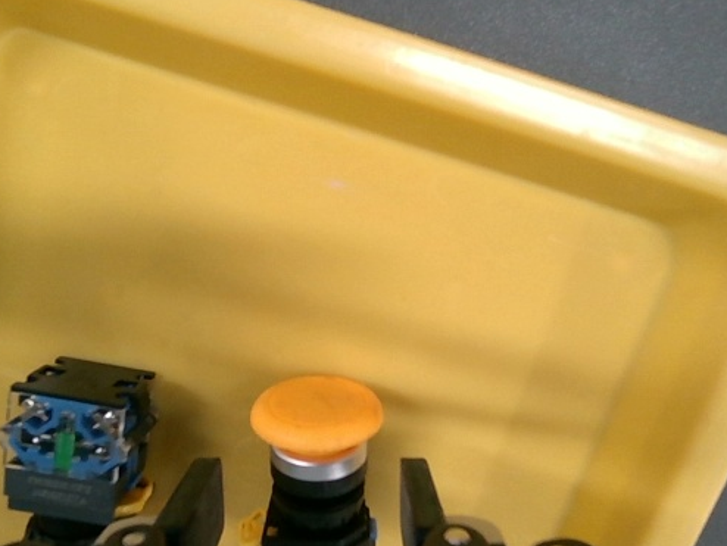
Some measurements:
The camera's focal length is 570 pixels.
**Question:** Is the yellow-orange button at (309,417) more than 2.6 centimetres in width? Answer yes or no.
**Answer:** yes

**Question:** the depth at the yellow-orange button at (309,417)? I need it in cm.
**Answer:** I'd estimate 16.0 centimetres.

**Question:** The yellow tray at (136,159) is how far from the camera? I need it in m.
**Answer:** The depth is 0.172 metres.

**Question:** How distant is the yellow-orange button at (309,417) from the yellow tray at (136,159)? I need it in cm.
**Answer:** Approximately 9.3 centimetres.

